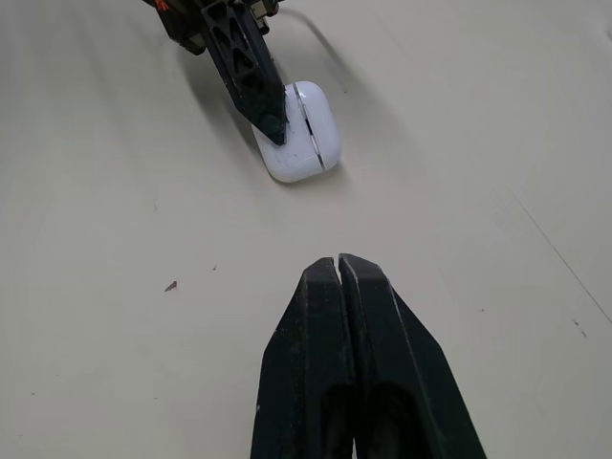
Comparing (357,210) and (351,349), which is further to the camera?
(357,210)

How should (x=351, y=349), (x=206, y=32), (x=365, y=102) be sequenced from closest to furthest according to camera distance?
1. (x=351, y=349)
2. (x=206, y=32)
3. (x=365, y=102)

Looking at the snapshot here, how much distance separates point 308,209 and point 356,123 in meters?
0.081

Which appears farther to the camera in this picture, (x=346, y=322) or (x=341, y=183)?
(x=341, y=183)

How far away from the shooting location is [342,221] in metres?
0.222

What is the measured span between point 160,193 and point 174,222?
0.021 m

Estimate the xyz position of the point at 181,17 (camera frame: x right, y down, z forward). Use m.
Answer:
(-0.066, -0.111, 0.194)

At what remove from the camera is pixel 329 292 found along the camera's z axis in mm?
75

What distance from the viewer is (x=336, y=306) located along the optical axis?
0.071m

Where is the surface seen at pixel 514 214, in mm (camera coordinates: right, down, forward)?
(139, -10, 248)

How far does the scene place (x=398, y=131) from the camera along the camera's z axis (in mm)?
265

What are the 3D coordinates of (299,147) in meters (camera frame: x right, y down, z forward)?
(-0.005, -0.048, 0.220)

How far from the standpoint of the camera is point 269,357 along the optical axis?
0.065 meters

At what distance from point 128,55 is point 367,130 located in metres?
0.171

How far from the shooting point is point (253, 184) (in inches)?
8.81

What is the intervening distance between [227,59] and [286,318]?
6.40 inches

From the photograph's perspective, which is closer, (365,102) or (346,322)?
(346,322)

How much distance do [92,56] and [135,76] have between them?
0.107 ft

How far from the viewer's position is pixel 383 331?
0.066 meters

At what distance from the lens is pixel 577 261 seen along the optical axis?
9.39 inches

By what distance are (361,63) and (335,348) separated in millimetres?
278

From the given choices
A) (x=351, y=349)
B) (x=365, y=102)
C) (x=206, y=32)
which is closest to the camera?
(x=351, y=349)

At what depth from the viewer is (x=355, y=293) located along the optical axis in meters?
0.075
